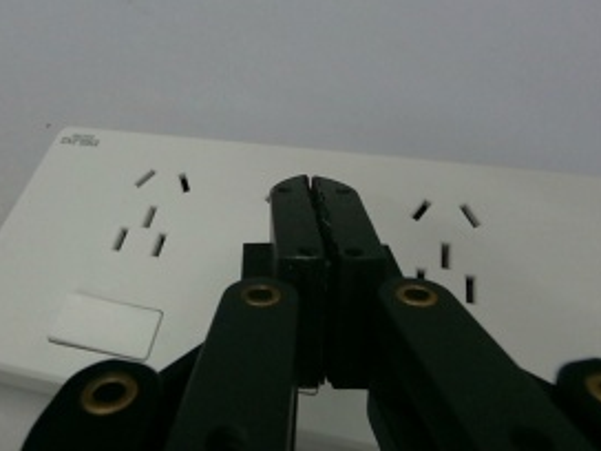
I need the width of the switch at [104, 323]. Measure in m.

0.014

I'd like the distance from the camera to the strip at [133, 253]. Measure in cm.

14.2

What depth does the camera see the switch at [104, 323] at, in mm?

129

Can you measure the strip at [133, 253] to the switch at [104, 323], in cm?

2.2

